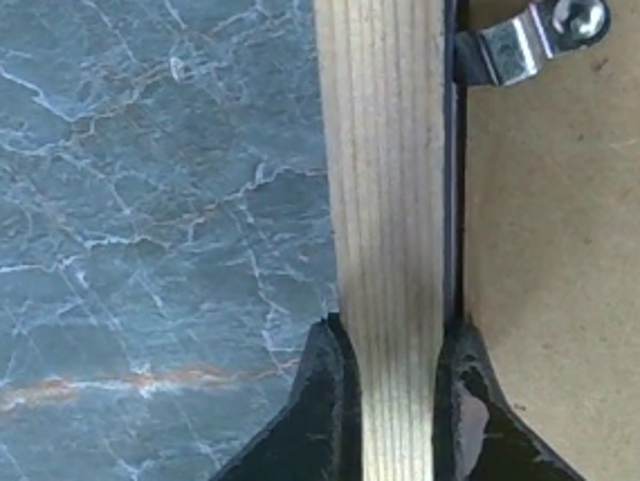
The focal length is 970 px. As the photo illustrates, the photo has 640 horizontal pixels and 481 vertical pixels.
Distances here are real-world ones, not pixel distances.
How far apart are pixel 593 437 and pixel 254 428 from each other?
0.064 metres

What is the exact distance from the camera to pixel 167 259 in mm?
166

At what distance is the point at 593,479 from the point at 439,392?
7.2 centimetres

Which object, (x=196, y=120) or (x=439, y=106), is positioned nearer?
(x=439, y=106)

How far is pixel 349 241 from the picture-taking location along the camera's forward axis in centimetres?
12.6

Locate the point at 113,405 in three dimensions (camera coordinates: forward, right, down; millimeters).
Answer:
(194, -40, 32)

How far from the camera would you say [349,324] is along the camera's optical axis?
0.133m

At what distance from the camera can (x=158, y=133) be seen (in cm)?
14.9

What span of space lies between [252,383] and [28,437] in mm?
58

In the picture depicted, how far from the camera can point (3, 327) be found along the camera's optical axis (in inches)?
7.38

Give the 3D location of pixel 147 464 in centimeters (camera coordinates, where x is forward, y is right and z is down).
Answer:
(20.3, -3.5, 4.6)

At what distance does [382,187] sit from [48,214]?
6.9 centimetres

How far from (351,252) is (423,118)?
2.1cm

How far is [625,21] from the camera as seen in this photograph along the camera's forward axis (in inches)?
4.58

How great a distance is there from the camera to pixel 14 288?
0.590 feet

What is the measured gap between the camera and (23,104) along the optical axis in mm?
153

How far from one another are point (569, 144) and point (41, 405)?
0.402 feet

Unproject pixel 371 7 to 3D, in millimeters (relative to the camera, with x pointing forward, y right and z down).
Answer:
(109, 6, -26)

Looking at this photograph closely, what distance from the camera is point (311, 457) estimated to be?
0.094 m
